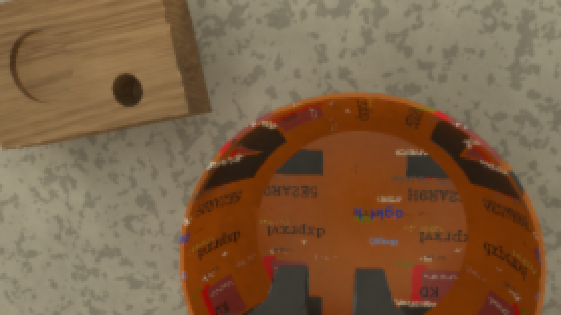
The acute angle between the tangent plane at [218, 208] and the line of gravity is 14°.
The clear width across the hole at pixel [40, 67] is 3.5 cm.
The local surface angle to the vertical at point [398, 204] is 90°.
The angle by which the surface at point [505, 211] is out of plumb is 13°.
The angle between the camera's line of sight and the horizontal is 75°.
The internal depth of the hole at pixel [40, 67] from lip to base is 0.4 cm.
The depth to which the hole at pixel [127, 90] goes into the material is 1.8 cm.
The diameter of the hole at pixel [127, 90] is 1.7 cm.
